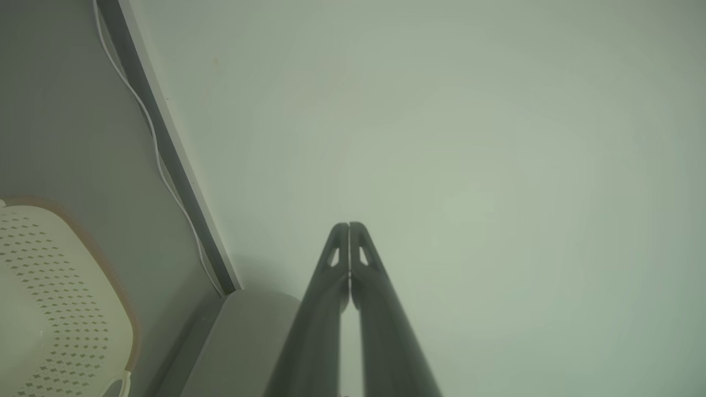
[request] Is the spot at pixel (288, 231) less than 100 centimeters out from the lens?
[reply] yep
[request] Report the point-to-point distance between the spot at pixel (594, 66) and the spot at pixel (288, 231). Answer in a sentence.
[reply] Taking depth into account, the spot at pixel (594, 66) and the spot at pixel (288, 231) are 80.7 centimeters apart.
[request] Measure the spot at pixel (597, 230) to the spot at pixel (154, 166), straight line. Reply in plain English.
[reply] Straight-line distance, the spot at pixel (597, 230) to the spot at pixel (154, 166): 115.7 centimeters.
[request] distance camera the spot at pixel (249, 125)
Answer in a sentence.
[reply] The z-distance from the camera to the spot at pixel (249, 125) is 62.7 centimeters.
